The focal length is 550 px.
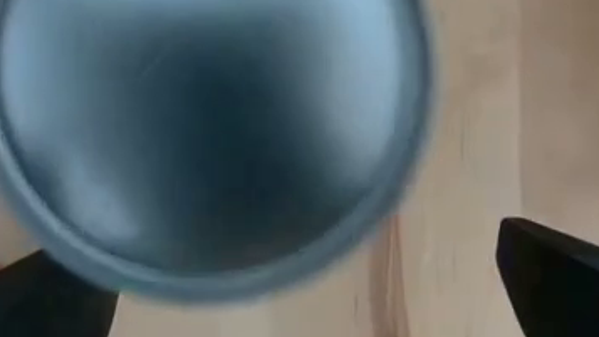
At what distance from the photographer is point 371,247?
0.611 feet

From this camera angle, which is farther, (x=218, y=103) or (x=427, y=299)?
(x=427, y=299)

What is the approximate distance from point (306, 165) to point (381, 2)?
0.024 m

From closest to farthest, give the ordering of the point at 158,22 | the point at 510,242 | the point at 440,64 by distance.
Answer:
the point at 158,22
the point at 510,242
the point at 440,64

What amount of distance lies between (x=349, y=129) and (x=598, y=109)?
152mm

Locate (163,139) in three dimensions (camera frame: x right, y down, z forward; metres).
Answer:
(-0.018, -0.004, 0.070)

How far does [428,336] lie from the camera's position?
19.6 centimetres

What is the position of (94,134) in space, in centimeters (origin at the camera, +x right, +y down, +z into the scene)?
(-2.6, -0.4, 6.9)

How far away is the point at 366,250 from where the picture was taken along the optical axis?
18.6 cm

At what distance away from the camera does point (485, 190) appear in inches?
7.48

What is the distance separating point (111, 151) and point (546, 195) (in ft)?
0.546

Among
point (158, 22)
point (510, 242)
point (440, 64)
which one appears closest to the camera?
point (158, 22)

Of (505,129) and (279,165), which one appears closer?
(279,165)

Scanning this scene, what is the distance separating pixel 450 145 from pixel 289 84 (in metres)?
0.124

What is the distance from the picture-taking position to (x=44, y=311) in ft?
0.240

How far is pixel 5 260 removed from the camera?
0.547ft

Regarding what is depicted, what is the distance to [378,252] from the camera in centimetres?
18.7

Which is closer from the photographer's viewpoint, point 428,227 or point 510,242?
point 510,242

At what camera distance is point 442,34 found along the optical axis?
6.98 inches

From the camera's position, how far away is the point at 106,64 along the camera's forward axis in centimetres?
6.8

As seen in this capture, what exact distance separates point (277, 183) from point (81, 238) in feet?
0.088

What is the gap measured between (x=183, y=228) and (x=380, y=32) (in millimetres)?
37

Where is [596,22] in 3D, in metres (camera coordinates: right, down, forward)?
(0.100, -0.049, 0.186)
